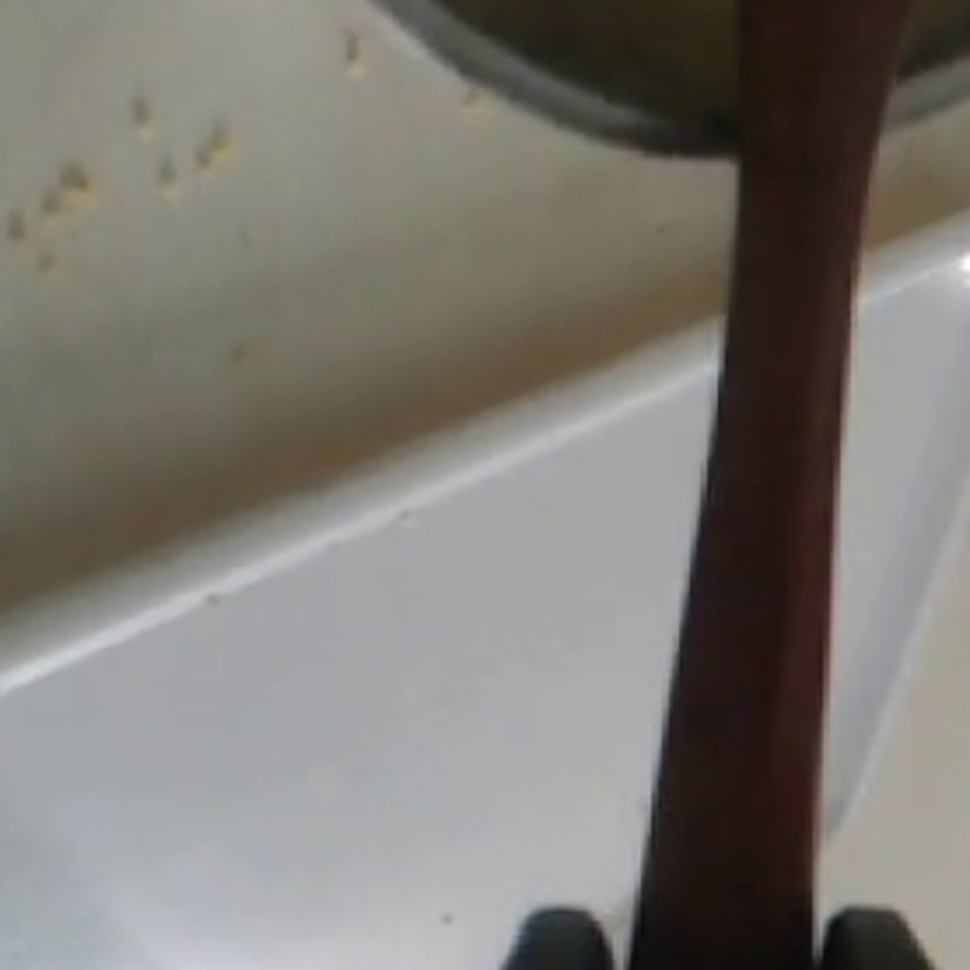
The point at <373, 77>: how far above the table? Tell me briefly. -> It's 0 mm up.
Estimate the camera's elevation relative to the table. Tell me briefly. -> It's 133 mm up.
